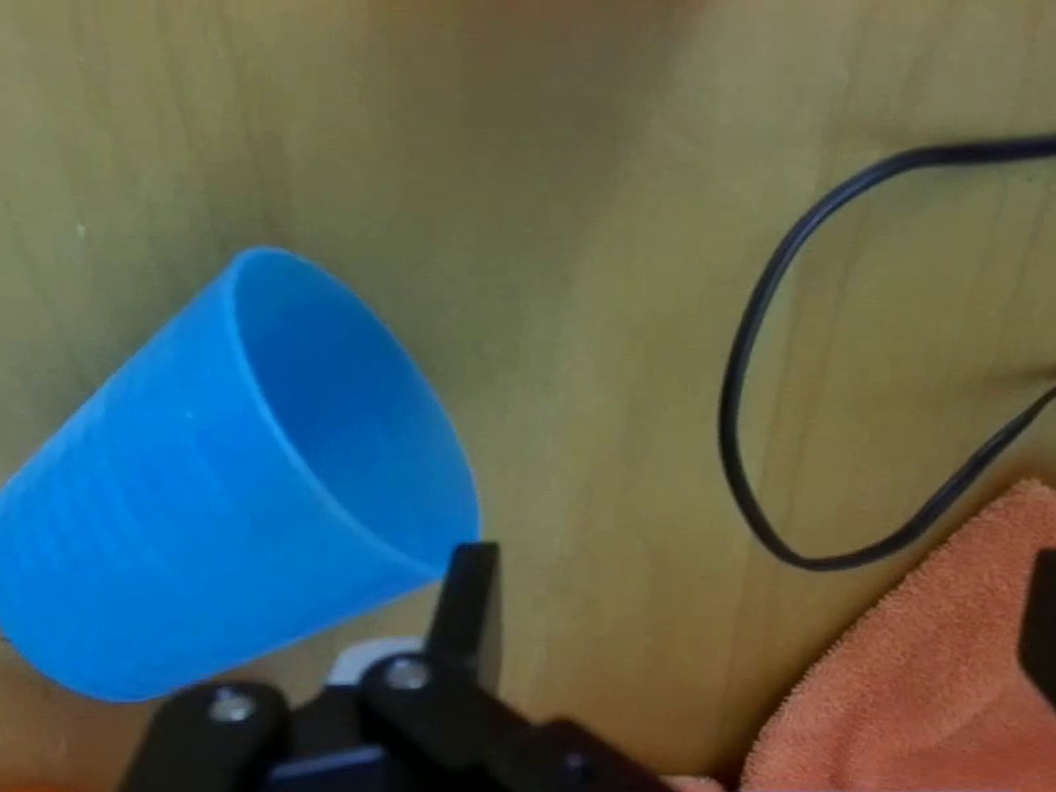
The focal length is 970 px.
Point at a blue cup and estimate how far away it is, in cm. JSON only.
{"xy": [244, 499], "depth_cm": 16.9}
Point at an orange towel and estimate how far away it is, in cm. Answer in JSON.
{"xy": [917, 714], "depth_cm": 30.7}
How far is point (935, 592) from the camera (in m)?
0.305
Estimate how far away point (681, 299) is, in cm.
24.6
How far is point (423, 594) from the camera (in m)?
0.279
